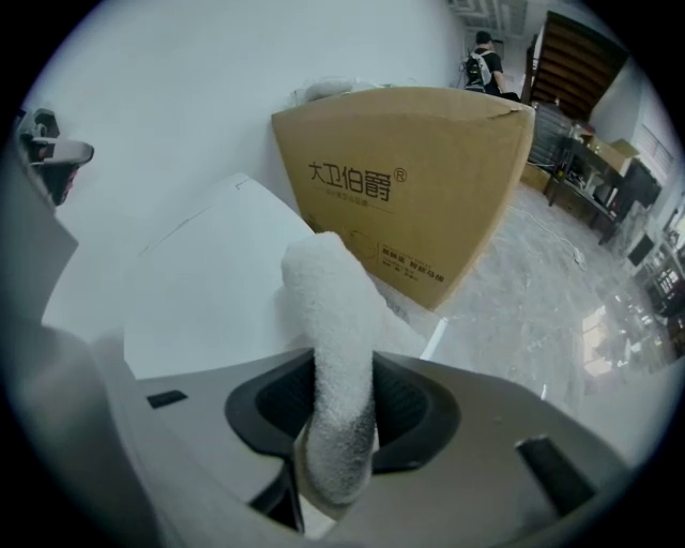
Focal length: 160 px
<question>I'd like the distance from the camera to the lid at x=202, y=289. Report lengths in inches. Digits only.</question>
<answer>6.8</answer>
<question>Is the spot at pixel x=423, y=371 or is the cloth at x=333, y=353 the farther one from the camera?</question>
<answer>cloth at x=333, y=353</answer>
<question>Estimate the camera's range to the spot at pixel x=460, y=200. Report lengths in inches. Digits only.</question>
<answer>10.7</answer>
